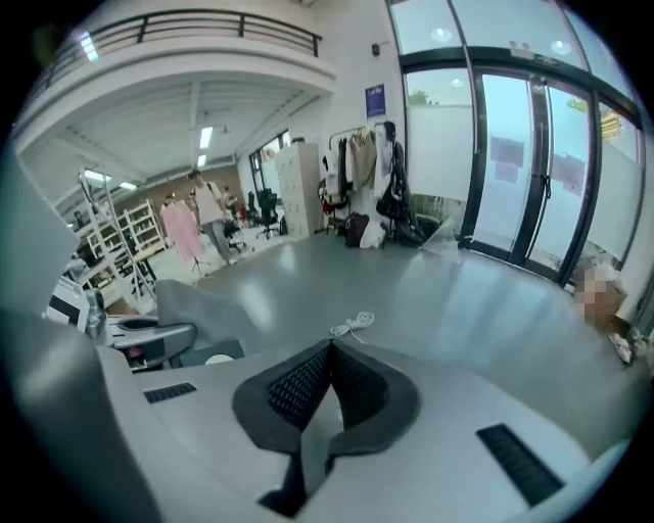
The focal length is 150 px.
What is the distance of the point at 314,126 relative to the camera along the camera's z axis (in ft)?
7.540

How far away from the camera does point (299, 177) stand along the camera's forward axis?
99.30 inches

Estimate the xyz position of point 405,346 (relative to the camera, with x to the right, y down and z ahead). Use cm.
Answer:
(43.8, 48.9, 78.8)

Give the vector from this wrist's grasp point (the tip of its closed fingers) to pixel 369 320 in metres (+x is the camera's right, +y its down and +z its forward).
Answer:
(0.267, 0.326, 0.868)

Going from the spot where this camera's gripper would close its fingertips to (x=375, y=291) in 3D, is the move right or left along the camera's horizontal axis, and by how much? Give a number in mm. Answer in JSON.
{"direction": "right", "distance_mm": 382}

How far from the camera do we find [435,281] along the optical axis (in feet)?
4.160

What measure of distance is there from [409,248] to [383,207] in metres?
0.625

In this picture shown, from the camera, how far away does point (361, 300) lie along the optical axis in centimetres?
116.5

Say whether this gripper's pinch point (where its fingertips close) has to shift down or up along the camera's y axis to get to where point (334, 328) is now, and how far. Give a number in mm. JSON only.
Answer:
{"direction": "down", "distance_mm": 366}

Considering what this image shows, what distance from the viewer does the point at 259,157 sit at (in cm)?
440.1

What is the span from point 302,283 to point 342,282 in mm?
370

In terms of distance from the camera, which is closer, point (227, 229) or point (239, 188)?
point (227, 229)

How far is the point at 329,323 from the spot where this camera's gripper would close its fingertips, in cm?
95.8

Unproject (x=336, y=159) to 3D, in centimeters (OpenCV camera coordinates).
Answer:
(9.7, -157.5, 208.6)

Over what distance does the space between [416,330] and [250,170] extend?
6.477 metres

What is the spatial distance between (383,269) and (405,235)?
73.8 cm

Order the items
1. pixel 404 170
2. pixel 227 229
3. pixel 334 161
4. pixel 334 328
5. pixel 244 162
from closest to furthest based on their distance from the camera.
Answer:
pixel 334 328 → pixel 404 170 → pixel 334 161 → pixel 227 229 → pixel 244 162

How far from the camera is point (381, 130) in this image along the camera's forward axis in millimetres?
1394

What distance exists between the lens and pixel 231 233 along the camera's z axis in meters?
2.774

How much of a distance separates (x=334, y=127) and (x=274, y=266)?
240.8 centimetres

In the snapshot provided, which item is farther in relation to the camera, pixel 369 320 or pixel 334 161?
pixel 334 161

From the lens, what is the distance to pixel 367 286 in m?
1.306

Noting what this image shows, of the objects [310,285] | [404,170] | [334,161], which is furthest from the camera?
[334,161]

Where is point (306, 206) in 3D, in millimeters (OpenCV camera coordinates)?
(-459, -1070, 2798)

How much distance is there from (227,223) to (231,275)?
5.055 ft

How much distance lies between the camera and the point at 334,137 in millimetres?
1957

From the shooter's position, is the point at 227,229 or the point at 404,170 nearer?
the point at 404,170
